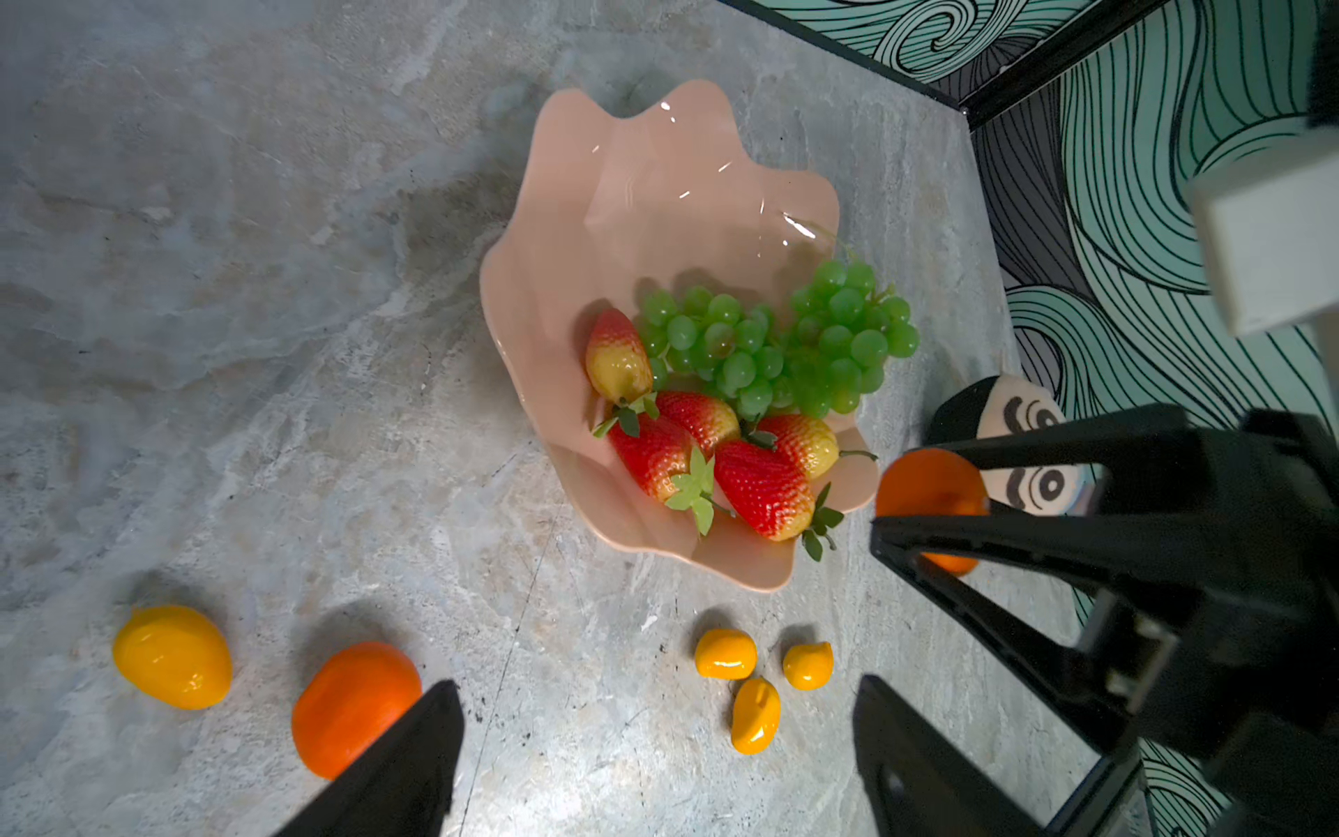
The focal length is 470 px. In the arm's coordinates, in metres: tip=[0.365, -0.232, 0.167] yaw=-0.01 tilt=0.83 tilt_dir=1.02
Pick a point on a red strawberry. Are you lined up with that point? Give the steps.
Red strawberry: at (694, 411)
Going straight down, the gripper lands at: (501, 604)
Error right in the image: about 0.091 m
Error up in the image: about 0.094 m
Image right, in the arm's axes = (cos(yaw), sin(yaw)) = (cos(-0.01), sin(-0.01)) = (1.000, -0.010)
Image up, in the arm's axes = (-sin(yaw), cos(yaw)) = (0.010, 1.000)
Move = error right * image right + error up * image up = 0.091 * (1.000, -0.010) + 0.094 * (0.010, 1.000) = (0.092, 0.093) m
Goal = tip + move = (0.365, -0.232) + (0.092, 0.093) = (0.457, -0.139) m
Length of the move = sqrt(0.092^2 + 0.093^2) = 0.131 m
Lined up (within 0.02 m)? 0.131 >= 0.02, so no
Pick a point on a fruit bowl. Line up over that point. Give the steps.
Fruit bowl: at (648, 207)
Going straight down, the gripper lands at: (501, 604)
Error right in the image: about 0.067 m
Error up in the image: about 0.212 m
Image right, in the arm's axes = (cos(yaw), sin(yaw)) = (cos(-0.01), sin(-0.01)) = (1.000, -0.010)
Image up, in the arm's axes = (-sin(yaw), cos(yaw)) = (0.010, 1.000)
Move = error right * image right + error up * image up = 0.067 * (1.000, -0.010) + 0.212 * (0.010, 1.000) = (0.069, 0.211) m
Goal = tip + move = (0.365, -0.232) + (0.069, 0.211) = (0.434, -0.021) m
Length of the move = sqrt(0.069^2 + 0.211^2) = 0.222 m
Lined up before moving (within 0.02 m)? 0.222 >= 0.02, so no
